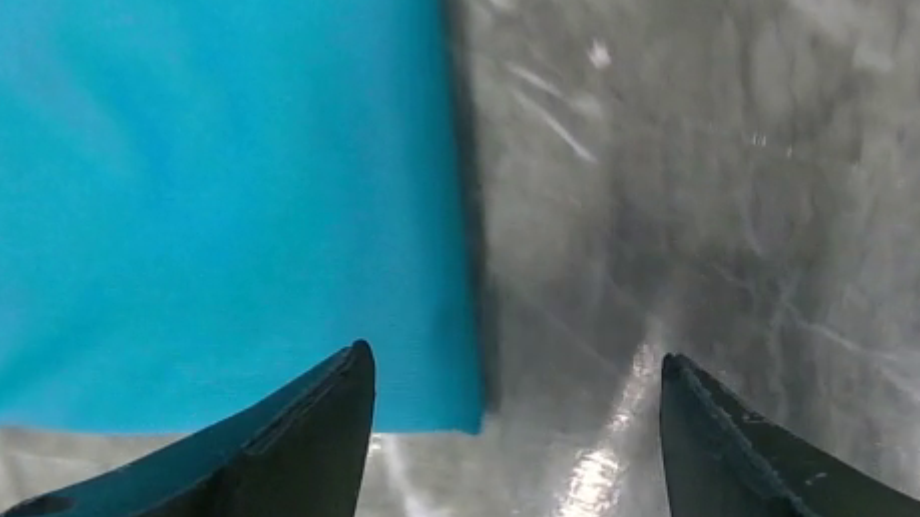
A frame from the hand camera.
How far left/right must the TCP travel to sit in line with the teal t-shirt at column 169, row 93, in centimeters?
Left 9.3 cm
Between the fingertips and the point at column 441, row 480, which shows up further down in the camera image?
The point at column 441, row 480
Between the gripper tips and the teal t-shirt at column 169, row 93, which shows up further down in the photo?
The gripper tips
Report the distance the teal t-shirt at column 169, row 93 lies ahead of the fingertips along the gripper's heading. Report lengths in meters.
0.084 m
